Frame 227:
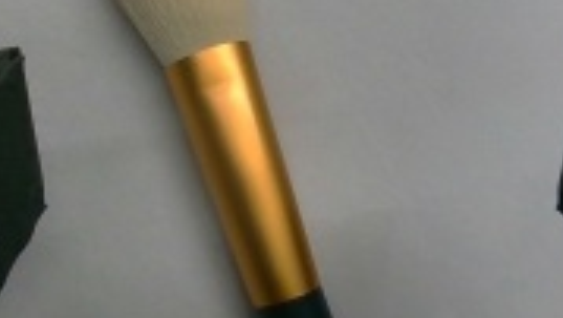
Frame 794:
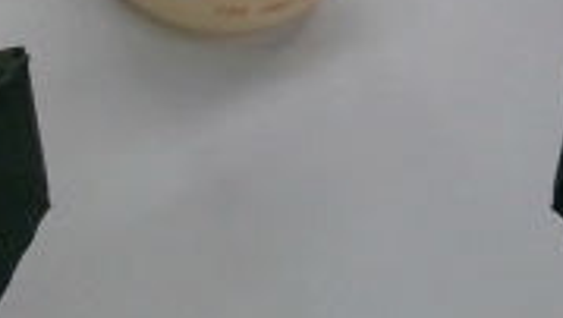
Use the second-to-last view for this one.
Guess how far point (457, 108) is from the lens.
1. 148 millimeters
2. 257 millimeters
1
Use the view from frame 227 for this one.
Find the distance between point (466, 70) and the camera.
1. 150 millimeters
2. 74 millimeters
1
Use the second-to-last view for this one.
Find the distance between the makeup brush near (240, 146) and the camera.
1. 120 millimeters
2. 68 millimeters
1
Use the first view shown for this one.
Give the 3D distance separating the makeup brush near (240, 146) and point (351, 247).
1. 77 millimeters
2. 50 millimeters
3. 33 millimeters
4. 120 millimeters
3
